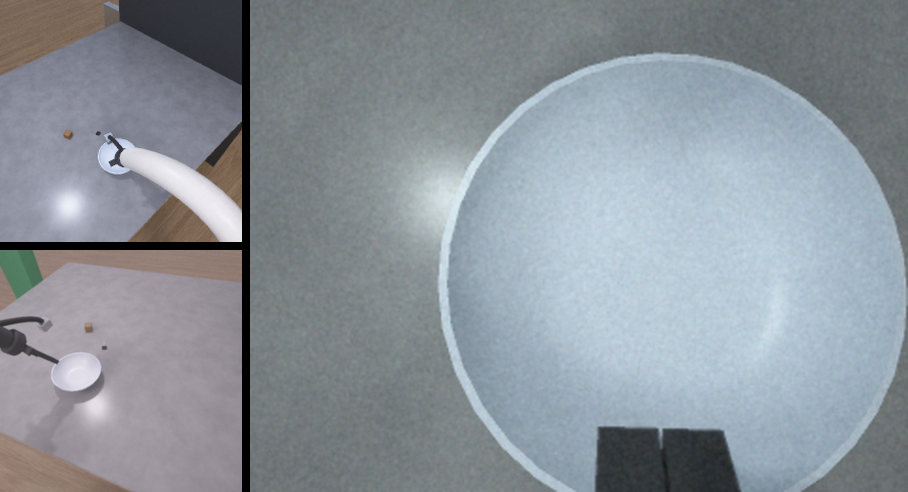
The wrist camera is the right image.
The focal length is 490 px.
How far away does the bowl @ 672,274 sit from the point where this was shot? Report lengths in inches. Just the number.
8.3

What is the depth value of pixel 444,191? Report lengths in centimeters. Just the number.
22.0

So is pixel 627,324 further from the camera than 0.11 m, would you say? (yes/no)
yes

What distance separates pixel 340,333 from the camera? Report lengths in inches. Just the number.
8.3

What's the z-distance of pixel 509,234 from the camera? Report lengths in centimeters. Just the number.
20.0

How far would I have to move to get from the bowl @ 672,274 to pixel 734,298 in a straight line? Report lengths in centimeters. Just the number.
2.9

